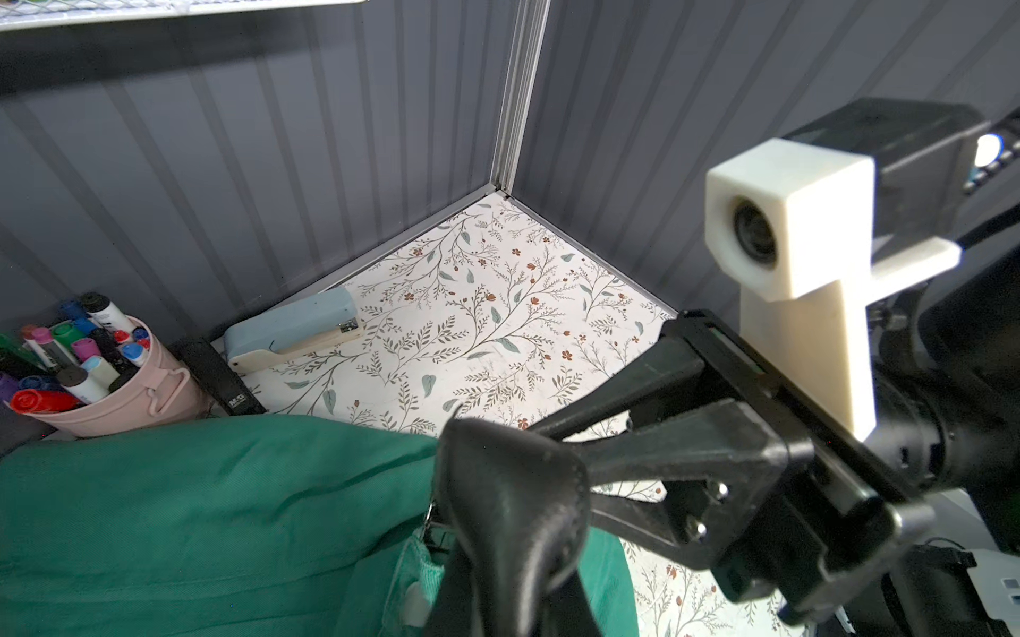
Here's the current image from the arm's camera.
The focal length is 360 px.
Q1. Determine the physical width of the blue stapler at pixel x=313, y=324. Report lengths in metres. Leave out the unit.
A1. 0.062

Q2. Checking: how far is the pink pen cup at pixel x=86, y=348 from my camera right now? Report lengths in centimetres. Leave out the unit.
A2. 28.3

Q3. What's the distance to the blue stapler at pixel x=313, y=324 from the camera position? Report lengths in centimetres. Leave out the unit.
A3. 43.7

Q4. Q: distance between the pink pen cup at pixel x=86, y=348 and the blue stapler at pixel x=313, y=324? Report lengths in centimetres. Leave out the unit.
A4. 18.2

